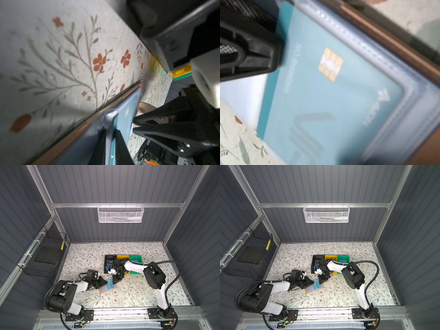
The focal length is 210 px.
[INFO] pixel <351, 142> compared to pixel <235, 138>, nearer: pixel <351, 142>
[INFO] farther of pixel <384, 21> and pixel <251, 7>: pixel <251, 7>
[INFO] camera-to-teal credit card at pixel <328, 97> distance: 0.09 meters
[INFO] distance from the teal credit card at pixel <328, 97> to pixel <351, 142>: 0.02 meters
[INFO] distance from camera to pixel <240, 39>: 0.08 meters
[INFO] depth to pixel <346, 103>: 0.08 meters
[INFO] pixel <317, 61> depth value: 0.09 meters
